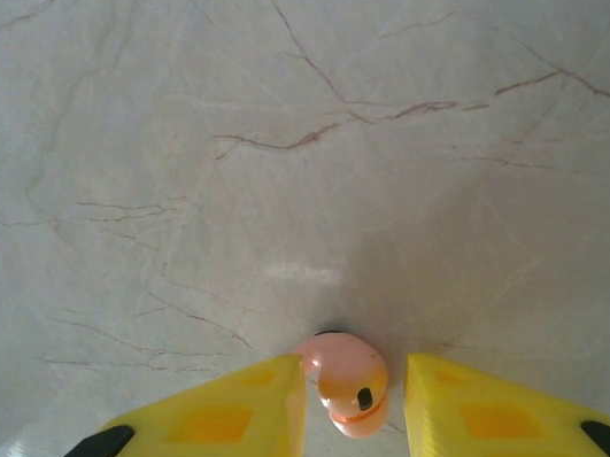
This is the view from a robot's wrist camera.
lens-to-smooth salmon pebble-like earbud @ [345, 378] distance (cm):
9.4
